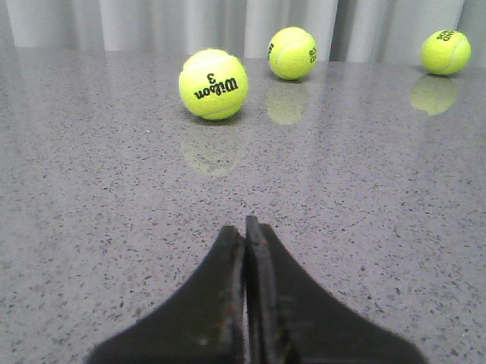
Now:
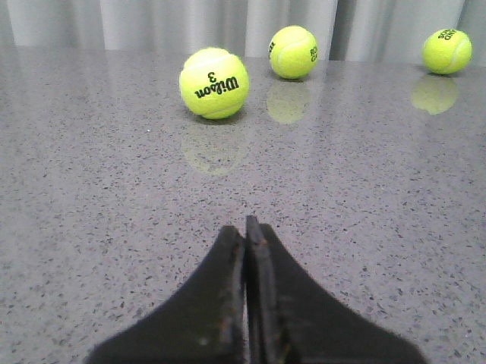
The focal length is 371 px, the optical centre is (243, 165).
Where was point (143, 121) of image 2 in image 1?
[143, 122]
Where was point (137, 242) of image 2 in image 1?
[137, 242]
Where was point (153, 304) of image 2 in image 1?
[152, 303]
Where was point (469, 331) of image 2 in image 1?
[466, 330]
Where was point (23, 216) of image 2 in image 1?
[23, 216]
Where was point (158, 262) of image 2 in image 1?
[157, 261]
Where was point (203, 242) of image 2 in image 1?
[202, 242]
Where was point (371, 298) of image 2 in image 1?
[369, 297]
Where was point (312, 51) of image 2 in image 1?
[311, 52]
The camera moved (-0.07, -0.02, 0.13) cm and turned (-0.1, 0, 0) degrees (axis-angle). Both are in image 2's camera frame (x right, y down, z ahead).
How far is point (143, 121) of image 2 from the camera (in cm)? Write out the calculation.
Same point in image 1: (143, 122)
Lens distortion: small
With the camera's turn undone = (143, 122) rotated by (0.1, 0, 0) degrees = (143, 121)
Parallax in x = 143 - 143 = 0 px, too small to triangulate
Depth: about 36.1 cm
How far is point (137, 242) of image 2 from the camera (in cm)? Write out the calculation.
Same point in image 1: (137, 242)
Lens distortion: small
With the camera's turn undone = (137, 242) rotated by (0.1, 0, 0) degrees = (137, 241)
Parallax in y = 241 - 242 = -1 px, too small to triangulate
Depth: about 21.0 cm
